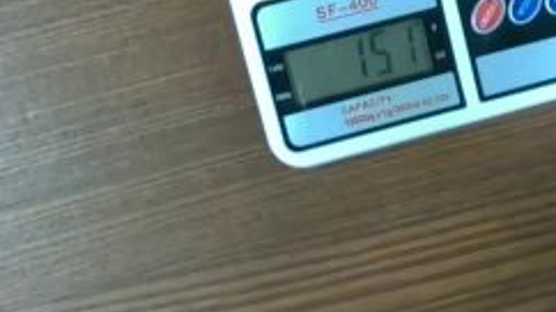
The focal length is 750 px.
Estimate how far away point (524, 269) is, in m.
0.294
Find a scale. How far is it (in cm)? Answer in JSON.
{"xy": [430, 21], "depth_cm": 27.2}
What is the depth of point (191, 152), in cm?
28.3
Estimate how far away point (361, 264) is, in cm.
28.8
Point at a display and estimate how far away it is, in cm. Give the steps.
Pixel: (359, 63)
Endpoints: (290, 80), (425, 44)
Size in the image = √((425 - 290)² + (80 - 44)²) = 140 px
Real size ≈ 5.1 cm
Depth = focal length · real size / size in the image = 750 · 5.1 / 140 = 27.3 cm
